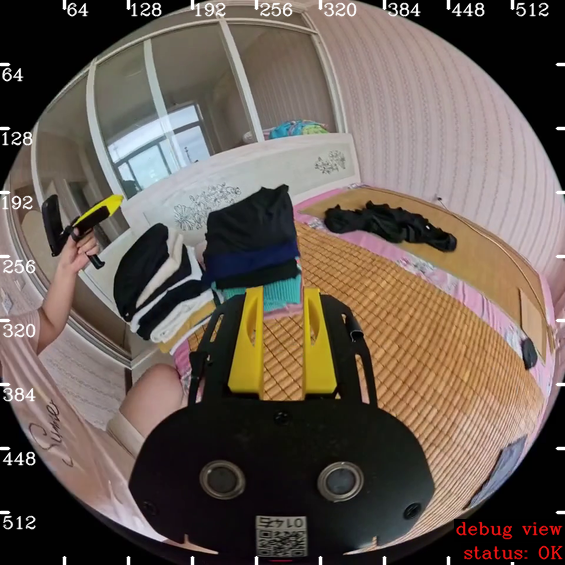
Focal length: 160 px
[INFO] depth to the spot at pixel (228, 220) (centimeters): 45.4
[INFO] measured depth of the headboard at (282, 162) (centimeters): 85.7
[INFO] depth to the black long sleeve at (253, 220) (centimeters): 43.6
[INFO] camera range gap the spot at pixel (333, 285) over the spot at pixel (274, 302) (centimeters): 11.6
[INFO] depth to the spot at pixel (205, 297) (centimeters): 49.5
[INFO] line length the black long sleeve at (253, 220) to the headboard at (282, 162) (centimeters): 73.7
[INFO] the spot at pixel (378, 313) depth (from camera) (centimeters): 44.3
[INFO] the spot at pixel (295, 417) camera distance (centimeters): 4.4
